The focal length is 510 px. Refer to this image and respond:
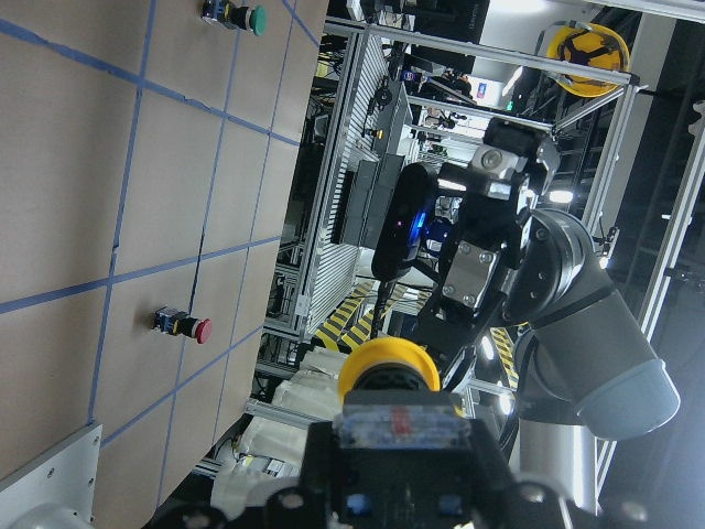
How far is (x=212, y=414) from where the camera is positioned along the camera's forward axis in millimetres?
1139

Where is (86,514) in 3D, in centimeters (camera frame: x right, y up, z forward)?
(-37.0, -34.2, 69.3)

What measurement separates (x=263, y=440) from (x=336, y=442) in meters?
1.704

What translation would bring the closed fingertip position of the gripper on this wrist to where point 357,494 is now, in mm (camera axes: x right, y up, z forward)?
(-12, 0, -31)

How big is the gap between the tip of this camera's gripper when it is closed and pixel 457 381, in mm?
105

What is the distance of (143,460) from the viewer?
84.8 cm

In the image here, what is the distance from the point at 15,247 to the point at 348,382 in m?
0.426

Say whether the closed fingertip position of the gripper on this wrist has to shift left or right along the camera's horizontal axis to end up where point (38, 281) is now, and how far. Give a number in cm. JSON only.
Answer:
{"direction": "left", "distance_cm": 33.1}

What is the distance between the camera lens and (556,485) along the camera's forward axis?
1.591 ft

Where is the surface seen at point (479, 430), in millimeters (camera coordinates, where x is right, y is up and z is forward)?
(35, -48, 147)

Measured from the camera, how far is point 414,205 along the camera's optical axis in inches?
13.37

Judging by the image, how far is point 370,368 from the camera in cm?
18.2

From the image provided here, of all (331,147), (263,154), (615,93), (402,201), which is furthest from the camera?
(615,93)

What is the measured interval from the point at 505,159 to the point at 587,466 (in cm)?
39.5

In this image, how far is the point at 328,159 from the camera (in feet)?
6.316

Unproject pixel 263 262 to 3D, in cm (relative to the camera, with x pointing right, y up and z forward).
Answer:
(-22.6, 0.2, 123.1)

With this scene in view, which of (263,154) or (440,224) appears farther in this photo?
(263,154)

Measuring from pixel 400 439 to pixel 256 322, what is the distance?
1.194 m

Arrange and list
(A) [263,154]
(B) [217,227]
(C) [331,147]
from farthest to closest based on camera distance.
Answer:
(C) [331,147], (A) [263,154], (B) [217,227]

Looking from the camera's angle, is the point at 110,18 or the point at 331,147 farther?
the point at 331,147

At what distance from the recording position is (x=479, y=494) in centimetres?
12.8

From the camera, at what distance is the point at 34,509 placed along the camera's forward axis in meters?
0.569

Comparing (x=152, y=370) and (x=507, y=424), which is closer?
(x=507, y=424)

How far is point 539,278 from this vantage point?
12.04 inches

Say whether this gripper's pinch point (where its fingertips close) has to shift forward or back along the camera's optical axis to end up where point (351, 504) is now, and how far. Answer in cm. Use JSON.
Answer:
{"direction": "back", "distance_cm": 3.1}

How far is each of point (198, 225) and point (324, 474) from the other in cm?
76.3

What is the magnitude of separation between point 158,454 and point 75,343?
398mm
